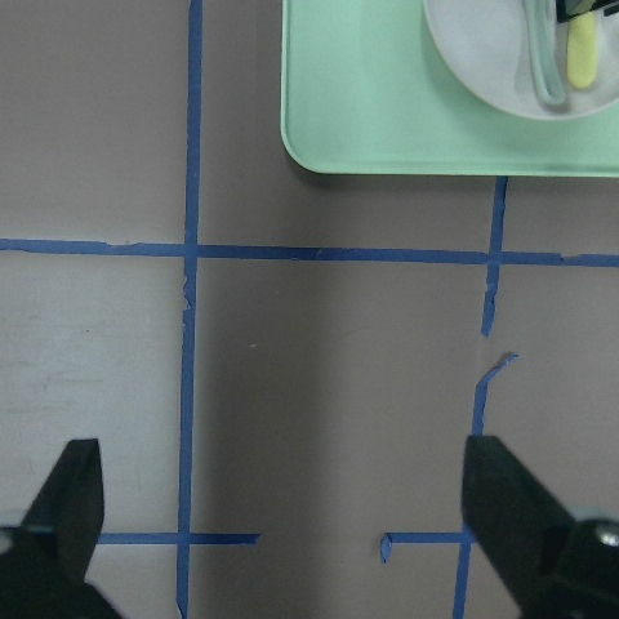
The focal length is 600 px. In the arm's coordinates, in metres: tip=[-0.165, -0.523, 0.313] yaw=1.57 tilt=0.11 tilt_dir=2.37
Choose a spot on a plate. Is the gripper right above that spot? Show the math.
Plate: pixel (480, 35)
Going straight down, the gripper lands at: (231, 307)
Gap right in the image: about 0.183 m
Gap up in the image: about 0.196 m
Image right, in the arm's axes = (cos(yaw), sin(yaw)) = (cos(1.57), sin(1.57)) = (0.001, 1.000)
Image up, in the arm's axes = (-sin(yaw), cos(yaw)) = (-1.000, 0.001)
Move = gap right * image right + gap up * image up = 0.183 * (0.001, 1.000) + 0.196 * (-1.000, 0.001) = (-0.196, 0.183) m
Target = tip + move = (-0.165, -0.523) + (-0.196, 0.183) = (-0.361, -0.340) m
Distance to move = sqrt((-0.196)^2 + 0.183^2) = 0.268 m
Lined up (within 0.02 m)? 0.268 >= 0.02, so no
